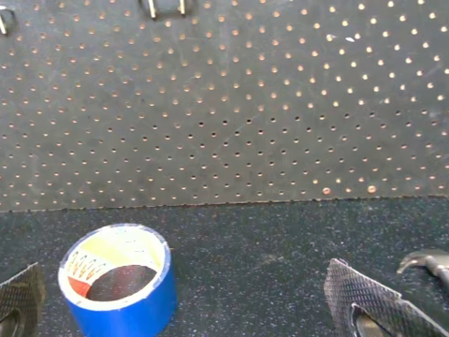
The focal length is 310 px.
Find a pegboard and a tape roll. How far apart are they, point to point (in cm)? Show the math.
Pegboard: at (260, 99), depth ≈ 31.6 cm
Tape roll: at (115, 271), depth ≈ 29.7 cm
Difference across the image ≈ 22.4 cm
Depth difference = 31.6 - 29.7 = 1.9 cm
Total distance = √(difference across the image² + depth difference²) = √(22.4² + 1.9²) = 22.5 cm
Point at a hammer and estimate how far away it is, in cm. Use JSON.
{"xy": [441, 262], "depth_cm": 25.5}
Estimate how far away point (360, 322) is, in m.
0.080
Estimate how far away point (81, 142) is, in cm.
35.6
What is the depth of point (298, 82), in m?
0.306
